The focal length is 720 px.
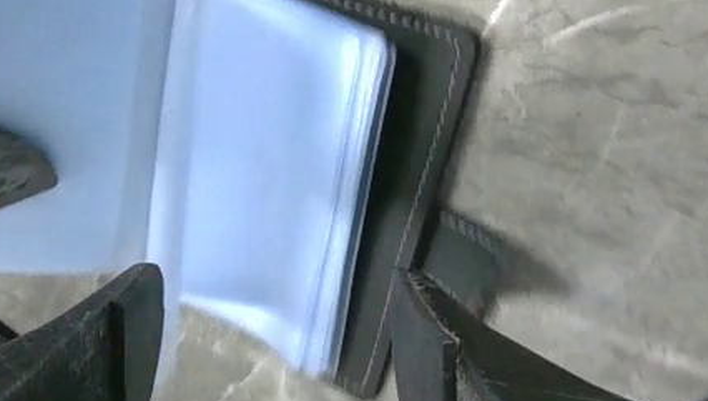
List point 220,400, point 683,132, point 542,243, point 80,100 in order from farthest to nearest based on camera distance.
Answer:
1. point 220,400
2. point 80,100
3. point 542,243
4. point 683,132

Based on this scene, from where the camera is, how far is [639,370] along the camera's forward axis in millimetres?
157

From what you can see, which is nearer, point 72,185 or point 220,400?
point 72,185

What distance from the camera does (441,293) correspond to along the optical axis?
4.92 inches

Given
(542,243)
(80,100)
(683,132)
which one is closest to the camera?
(683,132)

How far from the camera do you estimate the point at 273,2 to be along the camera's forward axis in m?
0.175

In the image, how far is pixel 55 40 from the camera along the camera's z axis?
17.4 cm

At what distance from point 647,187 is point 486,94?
38 mm

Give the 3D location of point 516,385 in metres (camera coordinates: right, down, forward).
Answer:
(0.018, 0.021, 0.084)

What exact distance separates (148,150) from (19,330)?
144mm

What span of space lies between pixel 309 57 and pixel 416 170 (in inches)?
1.47

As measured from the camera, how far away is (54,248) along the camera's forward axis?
0.203 meters

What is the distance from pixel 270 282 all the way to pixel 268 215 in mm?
19

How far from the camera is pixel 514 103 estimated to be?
157mm

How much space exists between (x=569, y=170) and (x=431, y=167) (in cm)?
3.0

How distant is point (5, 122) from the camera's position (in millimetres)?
179

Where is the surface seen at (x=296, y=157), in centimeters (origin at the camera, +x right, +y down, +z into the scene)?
(-1.5, -1.1, 18.2)

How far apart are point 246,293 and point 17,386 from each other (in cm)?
12.2

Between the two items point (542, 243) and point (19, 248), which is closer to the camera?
point (542, 243)

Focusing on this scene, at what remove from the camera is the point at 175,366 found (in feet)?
0.798

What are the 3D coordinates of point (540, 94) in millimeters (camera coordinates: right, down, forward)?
(39, -22, 154)

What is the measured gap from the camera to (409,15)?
0.163 m

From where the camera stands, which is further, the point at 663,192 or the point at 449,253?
the point at 449,253
